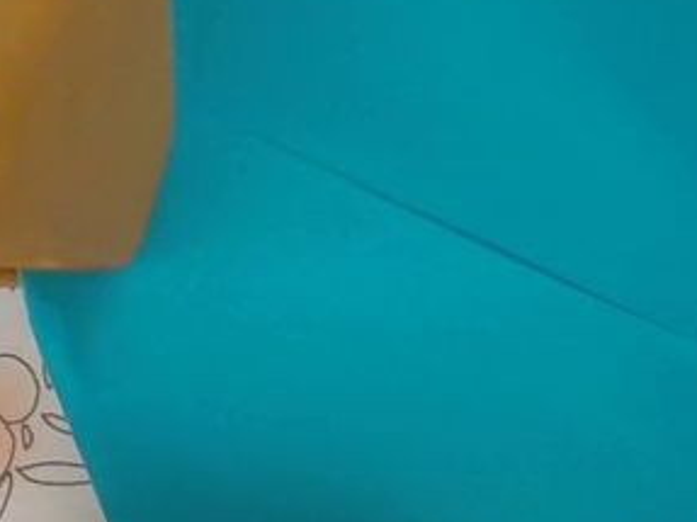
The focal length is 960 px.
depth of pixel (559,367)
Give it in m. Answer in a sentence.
In this image, the depth of pixel (559,367) is roughly 0.106 m.
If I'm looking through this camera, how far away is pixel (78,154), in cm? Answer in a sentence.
Pixel (78,154) sits 6.3 cm from the camera.
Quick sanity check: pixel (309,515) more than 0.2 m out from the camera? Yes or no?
No
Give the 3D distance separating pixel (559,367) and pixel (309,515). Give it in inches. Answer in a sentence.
Pixel (309,515) lies at a distance from pixel (559,367) of about 1.2 in.
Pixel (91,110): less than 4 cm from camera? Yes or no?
No
